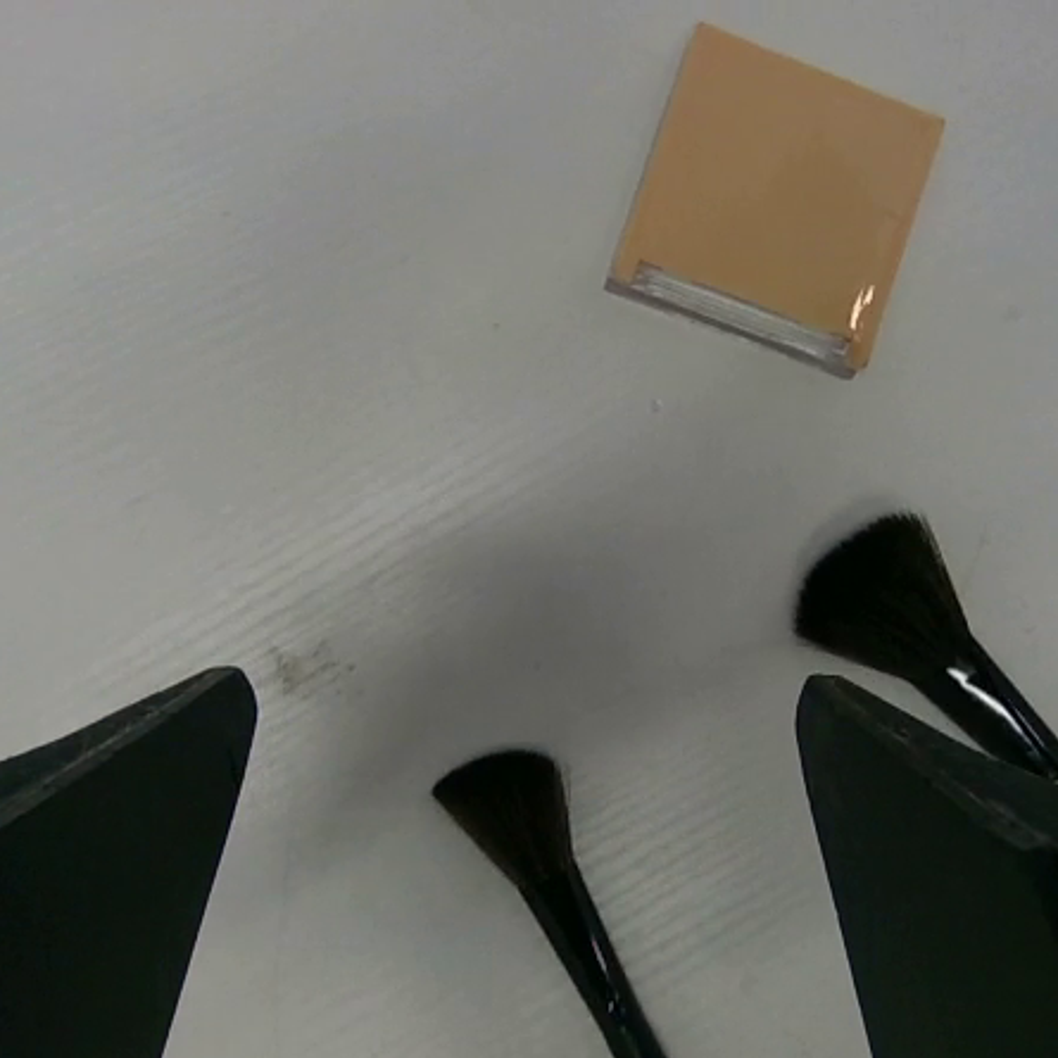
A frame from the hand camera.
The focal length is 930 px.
Does the thin tan square compact at (788, 172) measure narrower than 4 inches? Yes or no?
yes
The thin tan square compact at (788, 172) is the target. Which way does the brush handle at (559, 902) have to move in the image to reach it, right or left?
right
Answer down or up: on screen, which way is the brush handle at (559, 902) from the thin tan square compact at (788, 172)?
down
